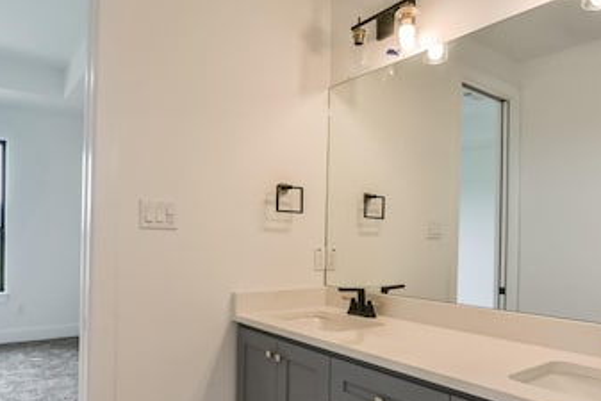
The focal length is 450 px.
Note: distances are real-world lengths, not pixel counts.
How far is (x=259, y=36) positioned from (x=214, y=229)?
0.92m

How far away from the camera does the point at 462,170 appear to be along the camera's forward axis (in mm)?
1947

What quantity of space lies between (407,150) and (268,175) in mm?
655

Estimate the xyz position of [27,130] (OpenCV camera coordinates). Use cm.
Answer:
(-305, -77, 475)

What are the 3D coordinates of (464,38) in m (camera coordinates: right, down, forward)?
(0.61, -0.62, 1.88)

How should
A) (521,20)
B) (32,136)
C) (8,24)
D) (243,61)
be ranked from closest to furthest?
1. (521,20)
2. (243,61)
3. (8,24)
4. (32,136)

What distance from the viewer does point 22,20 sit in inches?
131

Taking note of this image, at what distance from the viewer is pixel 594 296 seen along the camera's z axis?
1.51 meters

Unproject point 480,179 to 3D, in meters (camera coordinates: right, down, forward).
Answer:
(0.69, -0.07, 1.89)

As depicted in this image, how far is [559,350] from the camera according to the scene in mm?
1527

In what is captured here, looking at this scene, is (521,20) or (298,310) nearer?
(521,20)

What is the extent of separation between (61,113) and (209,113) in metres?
3.81

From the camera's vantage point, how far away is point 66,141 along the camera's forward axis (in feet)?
16.3

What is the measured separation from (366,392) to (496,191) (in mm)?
936

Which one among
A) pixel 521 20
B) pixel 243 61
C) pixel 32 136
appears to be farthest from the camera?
pixel 32 136

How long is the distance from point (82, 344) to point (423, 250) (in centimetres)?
147

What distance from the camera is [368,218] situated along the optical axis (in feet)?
7.43

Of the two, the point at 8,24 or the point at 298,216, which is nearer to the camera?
the point at 298,216

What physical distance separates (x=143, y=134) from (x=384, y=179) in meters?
1.14

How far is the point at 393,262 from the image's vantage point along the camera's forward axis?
215 cm

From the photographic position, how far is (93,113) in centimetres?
162

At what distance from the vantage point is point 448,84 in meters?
2.01
